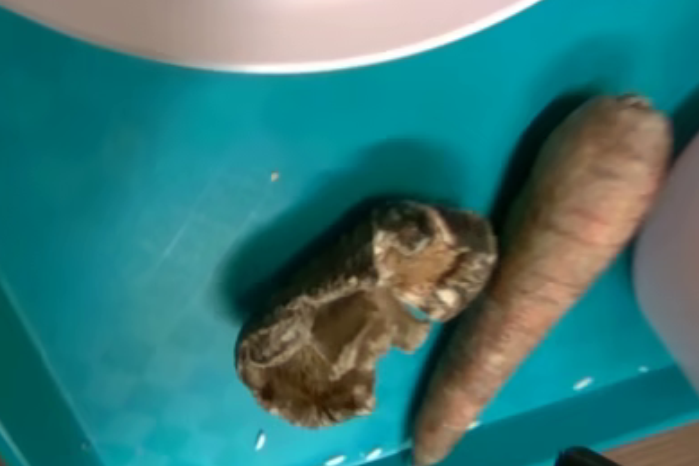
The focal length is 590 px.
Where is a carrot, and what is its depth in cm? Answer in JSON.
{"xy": [584, 200], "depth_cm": 12.8}
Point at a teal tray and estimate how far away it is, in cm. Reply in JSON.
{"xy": [38, 170], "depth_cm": 12.4}
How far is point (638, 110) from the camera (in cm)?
12.5
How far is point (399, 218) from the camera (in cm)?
13.0
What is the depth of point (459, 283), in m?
0.138
